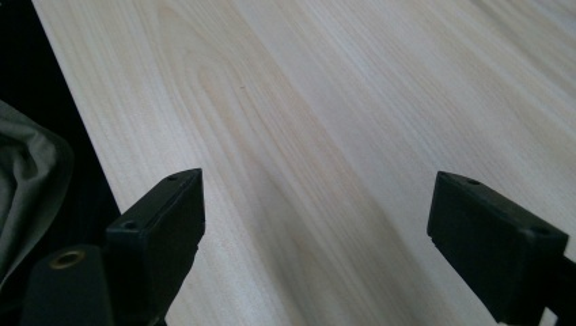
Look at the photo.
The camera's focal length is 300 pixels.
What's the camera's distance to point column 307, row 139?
About 143 mm
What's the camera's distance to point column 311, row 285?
About 127 mm
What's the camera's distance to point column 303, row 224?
About 134 mm
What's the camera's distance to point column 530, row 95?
About 134 mm
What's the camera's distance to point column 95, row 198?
About 265 mm
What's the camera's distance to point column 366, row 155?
About 138 mm
